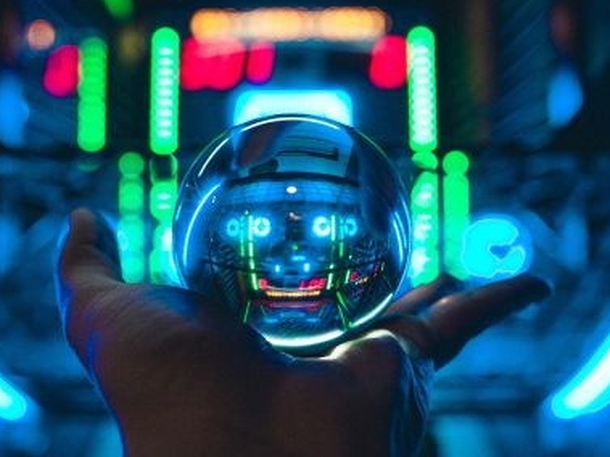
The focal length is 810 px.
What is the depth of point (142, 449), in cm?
22.9
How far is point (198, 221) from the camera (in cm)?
27.0
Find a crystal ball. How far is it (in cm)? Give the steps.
Position in the image: (293, 229)
Edges: (189, 171), (398, 287)
Span in the image = √((398 - 189)² + (287 - 171)²) = 239 px
Real span ≈ 7.8 cm
Depth = focal length × real span / span in the image = 810 × 7.8 / 239 = 26.4 cm
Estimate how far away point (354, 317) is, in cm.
27.1
